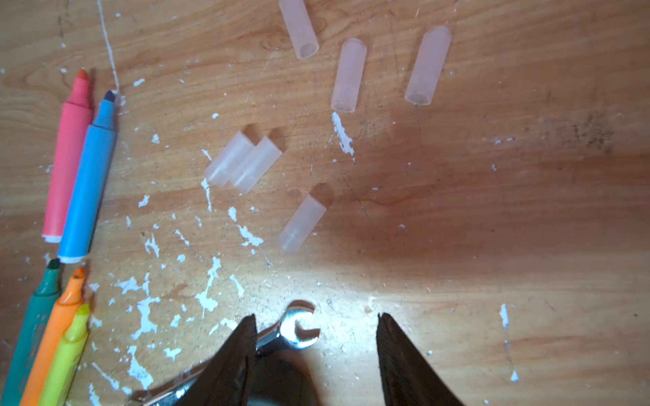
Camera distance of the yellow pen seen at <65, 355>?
That's 0.169m.
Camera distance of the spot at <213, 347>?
That's 0.164m.
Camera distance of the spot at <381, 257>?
That's 0.144m.
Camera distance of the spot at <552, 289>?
That's 0.129m.
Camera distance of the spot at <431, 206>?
That's 0.140m.
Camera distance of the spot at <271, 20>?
That's 0.155m.
